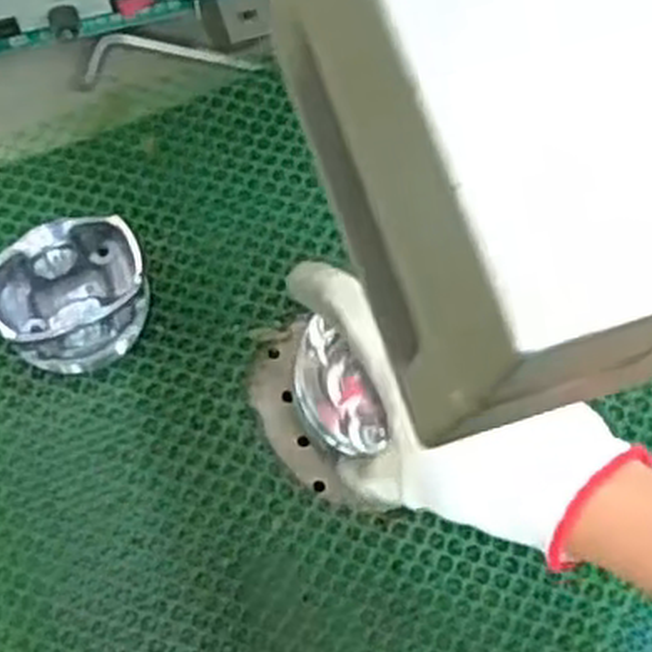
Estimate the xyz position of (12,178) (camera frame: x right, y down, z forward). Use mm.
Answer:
(-182, -86, 588)

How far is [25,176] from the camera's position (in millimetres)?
588

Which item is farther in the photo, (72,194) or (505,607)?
(72,194)

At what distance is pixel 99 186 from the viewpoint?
587 millimetres

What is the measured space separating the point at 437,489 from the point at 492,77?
29.9cm

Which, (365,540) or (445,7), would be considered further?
(365,540)

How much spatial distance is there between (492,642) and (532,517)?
0.383 ft

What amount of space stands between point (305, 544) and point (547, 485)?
0.142 m

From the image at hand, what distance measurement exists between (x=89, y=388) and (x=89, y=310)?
55mm

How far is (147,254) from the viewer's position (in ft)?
1.861

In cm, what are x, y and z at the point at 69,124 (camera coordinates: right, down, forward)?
(-15.4, -12.1, 60.9)

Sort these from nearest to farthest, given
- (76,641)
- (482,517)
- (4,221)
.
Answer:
(482,517), (76,641), (4,221)

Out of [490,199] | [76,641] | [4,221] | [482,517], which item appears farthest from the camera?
[4,221]

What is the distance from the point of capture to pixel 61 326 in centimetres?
50.8

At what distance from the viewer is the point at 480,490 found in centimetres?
44.3

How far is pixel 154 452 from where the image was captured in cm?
53.9

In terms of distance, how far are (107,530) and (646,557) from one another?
0.865 feet

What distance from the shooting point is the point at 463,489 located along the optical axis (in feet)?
1.456

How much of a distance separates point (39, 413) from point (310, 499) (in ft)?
0.492

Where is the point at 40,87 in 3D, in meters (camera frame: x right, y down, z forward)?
(-0.177, -0.148, 0.629)

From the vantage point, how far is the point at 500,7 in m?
0.173

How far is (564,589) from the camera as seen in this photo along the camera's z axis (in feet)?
1.747

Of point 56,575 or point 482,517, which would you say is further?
point 56,575
